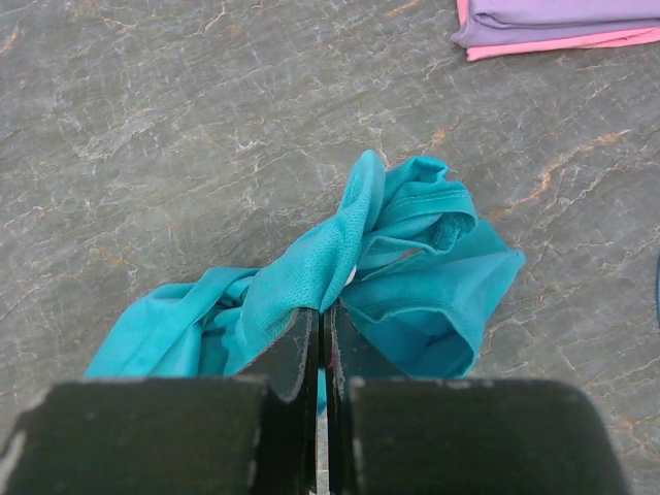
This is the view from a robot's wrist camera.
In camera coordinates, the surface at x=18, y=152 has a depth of 47.4 cm.
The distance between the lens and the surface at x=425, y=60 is 44.4 cm.
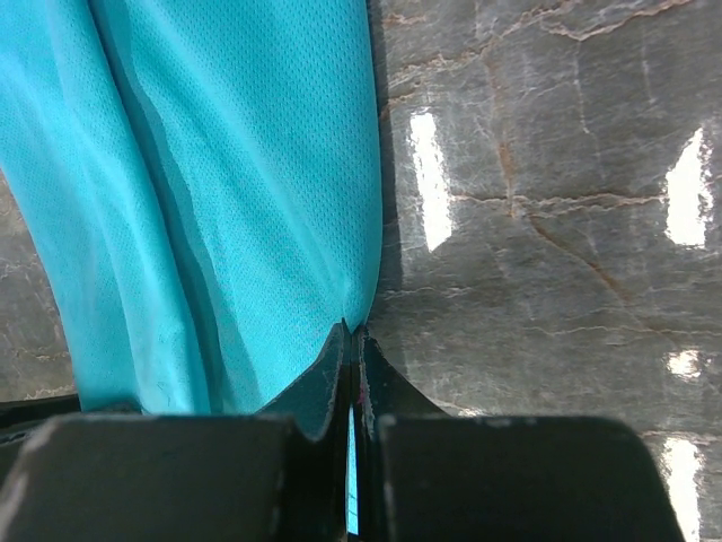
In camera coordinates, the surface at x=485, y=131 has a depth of 11.4 cm.
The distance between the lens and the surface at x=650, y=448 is 12.3 cm.
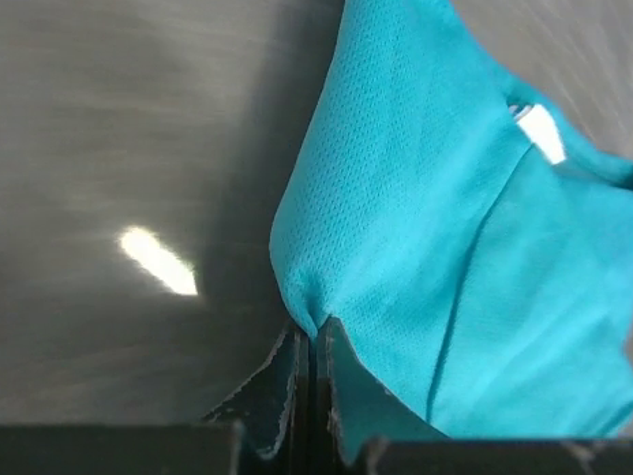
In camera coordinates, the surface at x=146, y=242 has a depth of 13.9 cm.
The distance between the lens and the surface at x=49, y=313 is 12.7 cm.
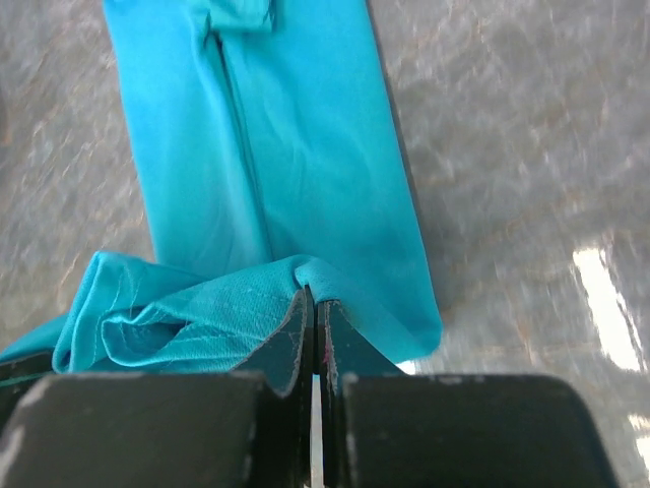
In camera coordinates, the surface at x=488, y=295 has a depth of 21.6 cm.
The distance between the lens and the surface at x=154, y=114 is 31.5 cm.
